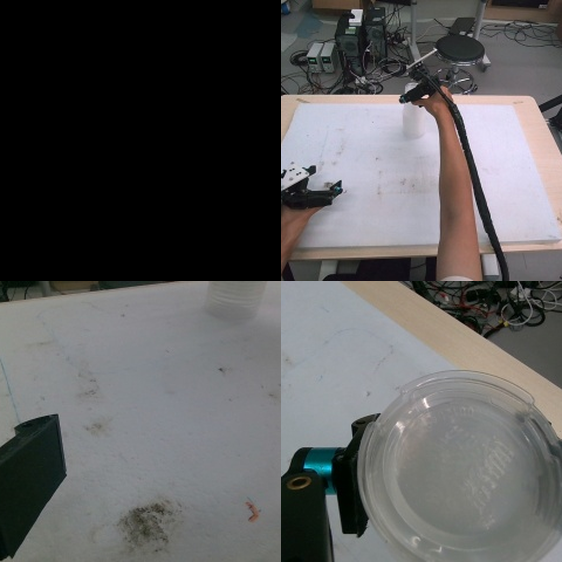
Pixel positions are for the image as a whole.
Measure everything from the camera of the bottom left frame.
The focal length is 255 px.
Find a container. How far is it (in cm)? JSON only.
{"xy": [237, 299], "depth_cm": 30.4}
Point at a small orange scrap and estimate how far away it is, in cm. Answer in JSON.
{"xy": [253, 511], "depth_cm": 13.4}
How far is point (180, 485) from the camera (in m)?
0.14
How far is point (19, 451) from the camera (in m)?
0.07
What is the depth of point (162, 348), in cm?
25.8
